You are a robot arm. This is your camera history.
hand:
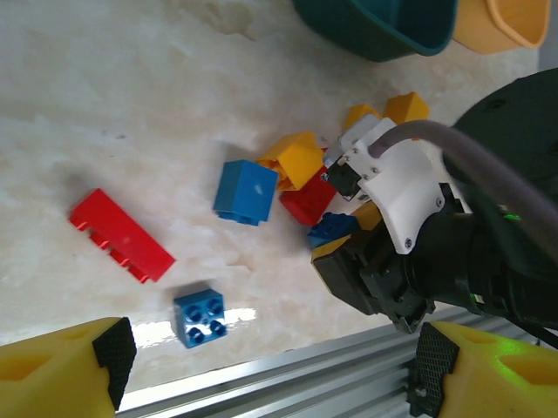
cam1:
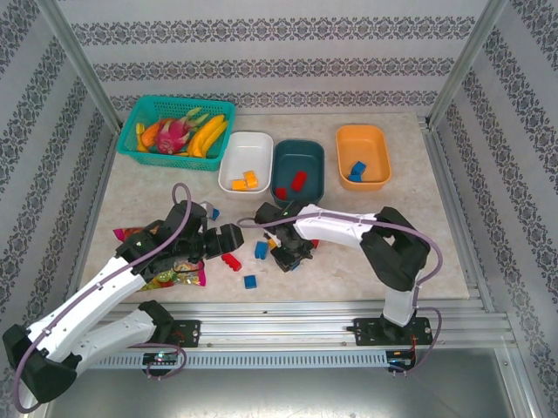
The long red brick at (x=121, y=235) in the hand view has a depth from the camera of 19.9 cm.
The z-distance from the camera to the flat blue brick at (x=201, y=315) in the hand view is 23.9 cm.
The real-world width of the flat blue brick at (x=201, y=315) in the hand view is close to 3.7 cm.
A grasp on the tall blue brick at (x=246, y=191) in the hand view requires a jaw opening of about 4.2 cm.
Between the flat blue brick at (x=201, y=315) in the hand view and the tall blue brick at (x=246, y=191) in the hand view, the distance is 9.3 cm.
